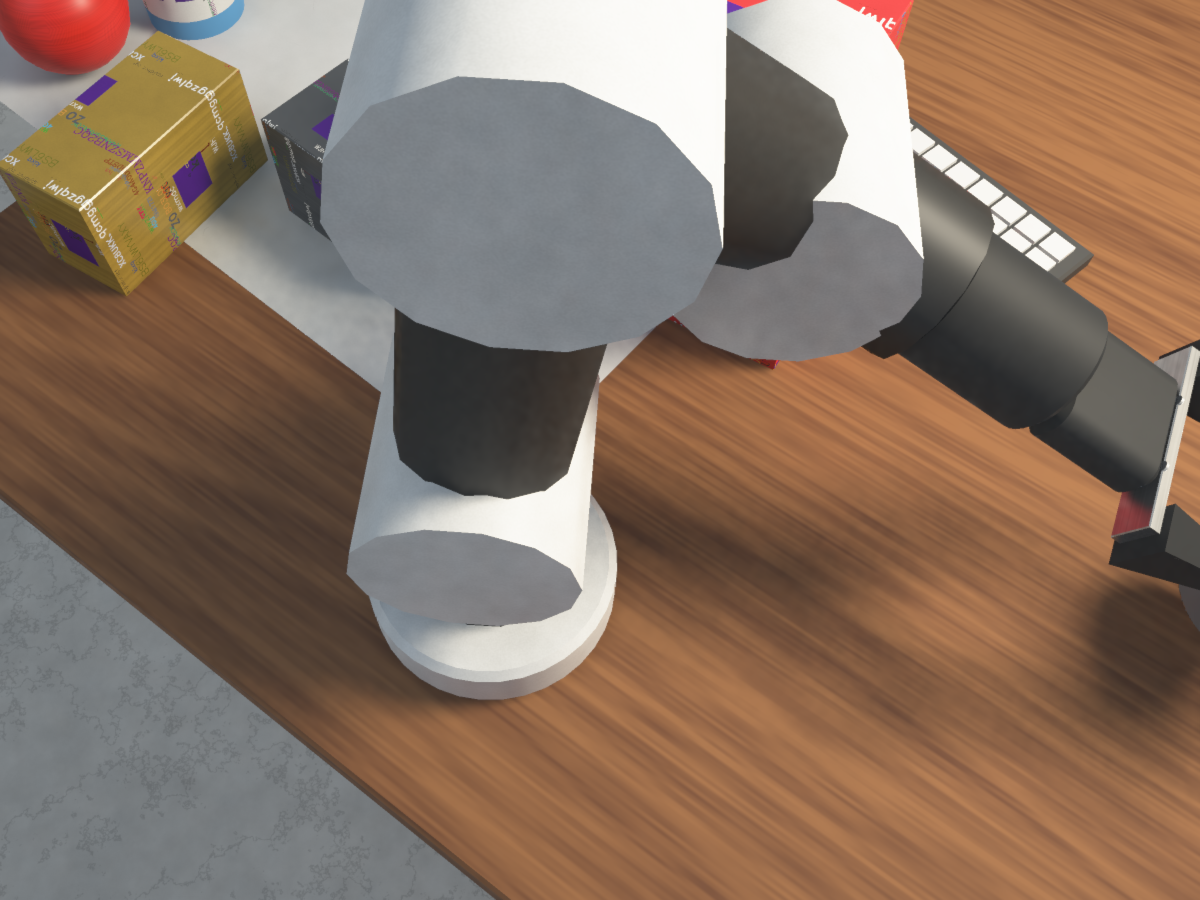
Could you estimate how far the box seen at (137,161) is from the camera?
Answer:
0.615 m.
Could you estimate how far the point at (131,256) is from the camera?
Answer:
0.646 m.
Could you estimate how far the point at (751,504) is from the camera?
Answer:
0.601 m.
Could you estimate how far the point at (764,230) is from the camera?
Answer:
0.356 m.
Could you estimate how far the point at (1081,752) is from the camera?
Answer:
0.538 m.
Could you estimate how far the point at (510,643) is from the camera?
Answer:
0.521 m.
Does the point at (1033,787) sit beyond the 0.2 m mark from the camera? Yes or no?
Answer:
Yes.
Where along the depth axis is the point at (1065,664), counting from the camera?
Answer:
0.561 m.
